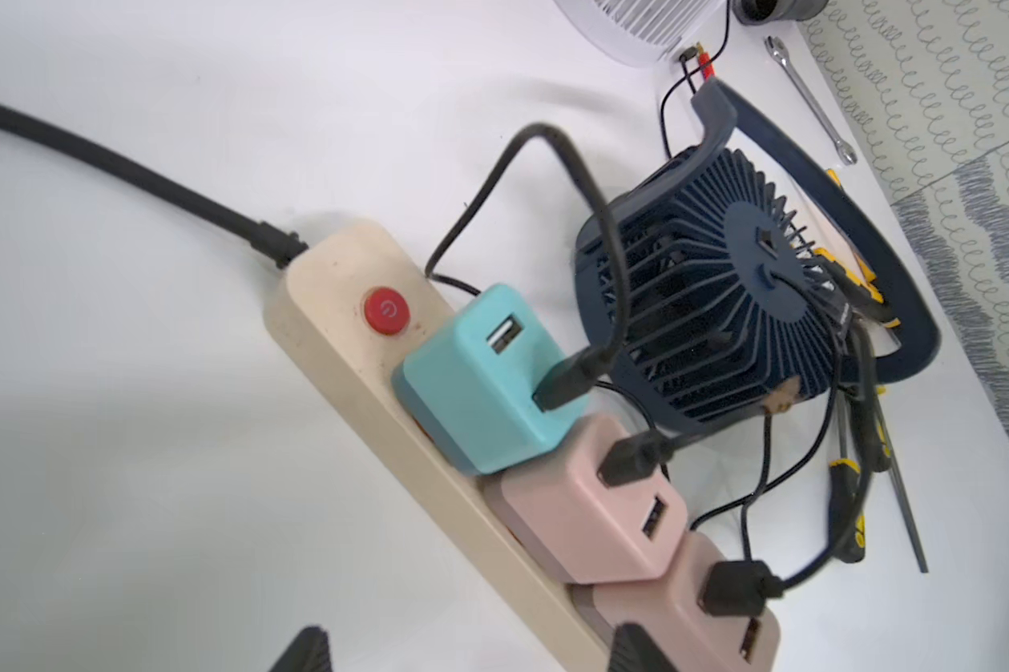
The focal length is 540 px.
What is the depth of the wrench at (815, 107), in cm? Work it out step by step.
Real span ≈ 15.1 cm
Endpoints: (768, 37), (854, 164)
Apparent span = √((854 − 768)² + (164 − 37)²) = 153 px
Distance from the camera = focal length × real span / apparent span = 540 × 15.1 / 153 = 53.3 cm
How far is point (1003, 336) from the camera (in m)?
0.549
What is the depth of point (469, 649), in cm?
18.5
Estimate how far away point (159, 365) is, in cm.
16.7
